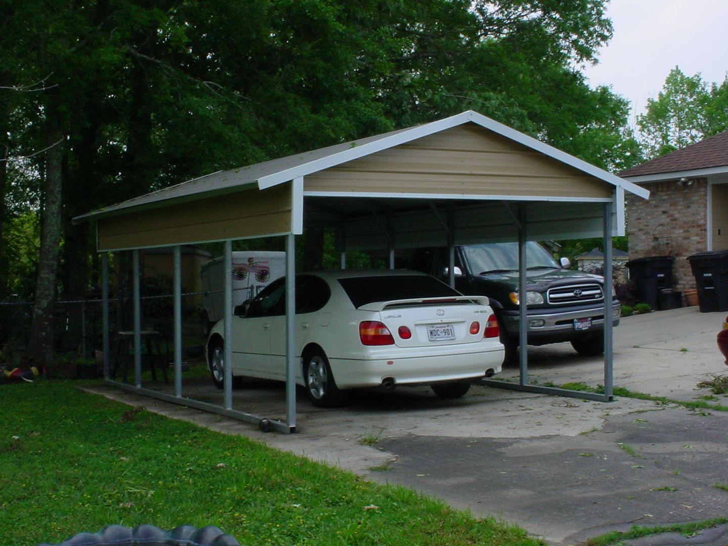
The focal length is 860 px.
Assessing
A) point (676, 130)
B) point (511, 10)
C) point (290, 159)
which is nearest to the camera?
point (290, 159)

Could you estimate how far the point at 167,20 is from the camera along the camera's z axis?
14.9 meters

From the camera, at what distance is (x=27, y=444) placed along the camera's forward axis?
788cm

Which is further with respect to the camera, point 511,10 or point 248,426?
point 511,10

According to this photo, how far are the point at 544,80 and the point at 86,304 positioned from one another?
51.4 ft

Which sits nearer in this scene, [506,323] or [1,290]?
[506,323]

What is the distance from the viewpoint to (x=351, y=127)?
16.3 m

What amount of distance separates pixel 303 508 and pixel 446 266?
8.98m

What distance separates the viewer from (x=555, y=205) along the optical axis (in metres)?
11.0

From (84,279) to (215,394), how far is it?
896cm

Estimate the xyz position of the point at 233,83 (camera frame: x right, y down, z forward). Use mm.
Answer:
(-2670, -3869, 17594)

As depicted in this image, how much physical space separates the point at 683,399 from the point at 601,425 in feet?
6.25

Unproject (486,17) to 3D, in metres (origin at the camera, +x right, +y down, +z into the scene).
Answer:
(3.53, -7.38, 24.88)

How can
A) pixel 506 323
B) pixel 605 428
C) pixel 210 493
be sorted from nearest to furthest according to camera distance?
pixel 210 493, pixel 605 428, pixel 506 323

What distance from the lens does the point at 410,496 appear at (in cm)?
580

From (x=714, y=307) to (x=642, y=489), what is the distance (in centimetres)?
1275

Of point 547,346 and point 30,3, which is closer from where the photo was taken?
point 30,3

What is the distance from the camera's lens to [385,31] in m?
18.9

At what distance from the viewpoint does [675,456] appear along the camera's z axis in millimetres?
7039

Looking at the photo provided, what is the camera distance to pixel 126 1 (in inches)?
574

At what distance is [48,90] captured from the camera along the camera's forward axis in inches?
572

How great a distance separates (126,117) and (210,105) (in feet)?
10.6

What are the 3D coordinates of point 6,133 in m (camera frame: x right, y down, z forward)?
(-6.52, -2.54, 15.72)
